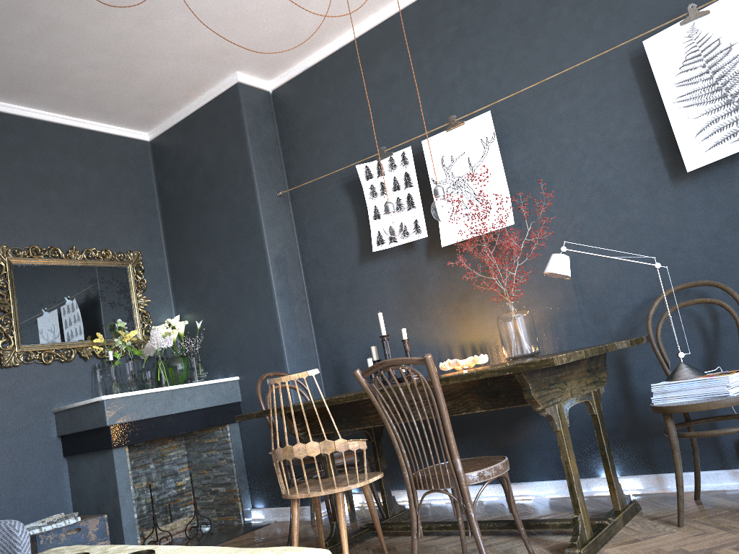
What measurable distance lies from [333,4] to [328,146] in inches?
35.0

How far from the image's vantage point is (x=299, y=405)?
274cm

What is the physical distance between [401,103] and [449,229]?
2.96ft

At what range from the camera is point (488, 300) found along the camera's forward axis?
357 cm

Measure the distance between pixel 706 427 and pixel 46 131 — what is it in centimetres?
441

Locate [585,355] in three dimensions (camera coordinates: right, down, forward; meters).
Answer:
(0.76, 0.24, 2.26)

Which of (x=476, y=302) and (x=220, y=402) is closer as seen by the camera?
(x=476, y=302)

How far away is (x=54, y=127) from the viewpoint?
176 inches

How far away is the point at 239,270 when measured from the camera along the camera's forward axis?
174 inches

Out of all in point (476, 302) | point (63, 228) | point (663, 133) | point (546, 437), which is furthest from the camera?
point (63, 228)

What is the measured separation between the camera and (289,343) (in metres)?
4.19

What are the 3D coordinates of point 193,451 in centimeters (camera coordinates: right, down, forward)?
(-125, 117, 455)

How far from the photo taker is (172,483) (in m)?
4.47

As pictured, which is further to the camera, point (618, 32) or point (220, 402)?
point (220, 402)

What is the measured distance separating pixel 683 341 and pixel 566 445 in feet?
3.22

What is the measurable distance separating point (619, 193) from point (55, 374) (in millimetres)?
3508

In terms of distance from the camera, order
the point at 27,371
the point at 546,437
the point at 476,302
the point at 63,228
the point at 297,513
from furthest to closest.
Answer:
the point at 63,228, the point at 27,371, the point at 476,302, the point at 546,437, the point at 297,513

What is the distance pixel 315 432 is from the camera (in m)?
3.02

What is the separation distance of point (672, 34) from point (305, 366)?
110 inches

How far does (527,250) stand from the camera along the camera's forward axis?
343 centimetres

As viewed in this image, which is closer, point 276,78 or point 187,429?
point 187,429

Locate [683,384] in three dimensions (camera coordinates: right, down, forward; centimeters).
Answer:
(124, 38, 252)

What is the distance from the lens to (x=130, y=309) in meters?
4.57
